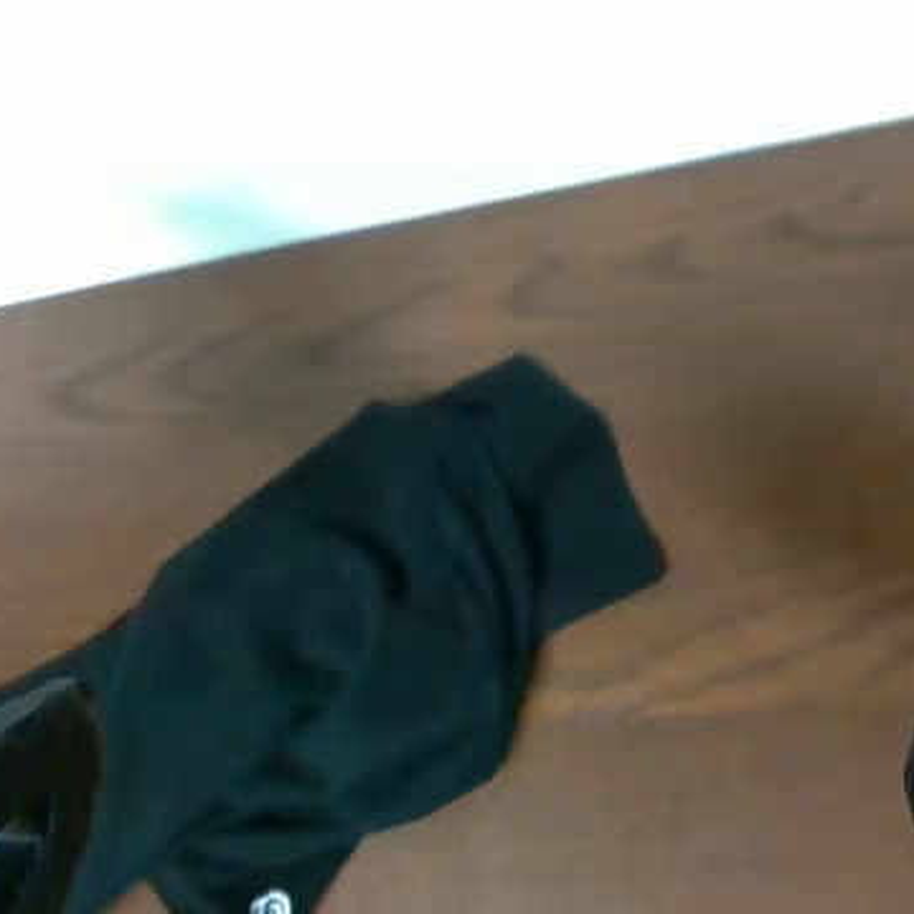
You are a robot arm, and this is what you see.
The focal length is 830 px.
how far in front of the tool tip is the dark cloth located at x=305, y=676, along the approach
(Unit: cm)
23.5 centimeters along the approach axis.
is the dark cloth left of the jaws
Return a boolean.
true
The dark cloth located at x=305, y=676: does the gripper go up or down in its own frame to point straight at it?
Move down.
